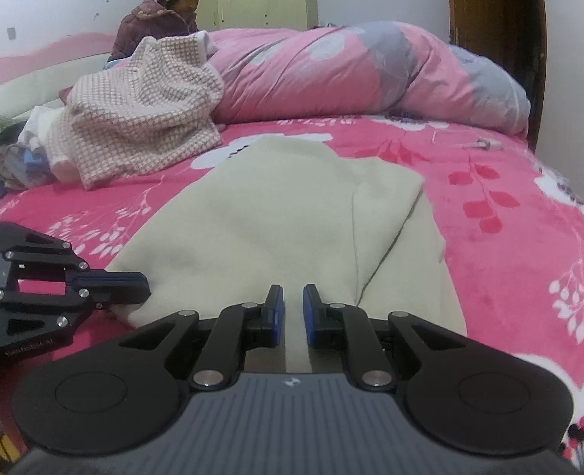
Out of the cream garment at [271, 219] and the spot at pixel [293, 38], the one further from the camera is the spot at pixel [293, 38].
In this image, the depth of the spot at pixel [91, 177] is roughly 41.7 cm.
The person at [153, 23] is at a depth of 78.6 cm.
